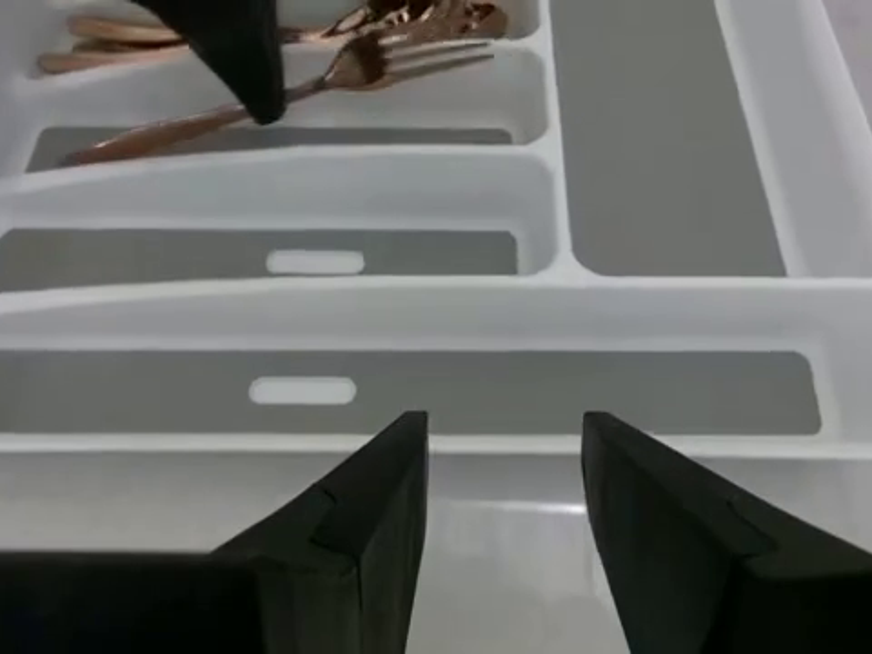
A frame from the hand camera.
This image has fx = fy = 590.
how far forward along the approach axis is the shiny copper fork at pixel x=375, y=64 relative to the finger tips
19.5 centimetres

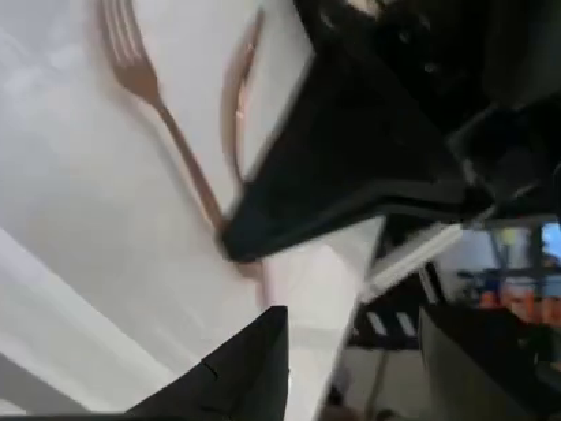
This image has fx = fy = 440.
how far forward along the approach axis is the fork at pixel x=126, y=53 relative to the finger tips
14.8 centimetres

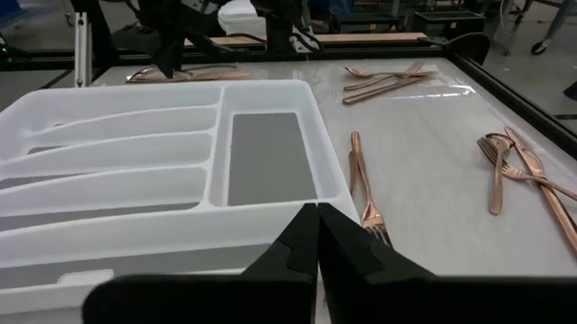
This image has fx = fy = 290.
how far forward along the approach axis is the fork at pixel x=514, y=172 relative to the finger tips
22.0 centimetres

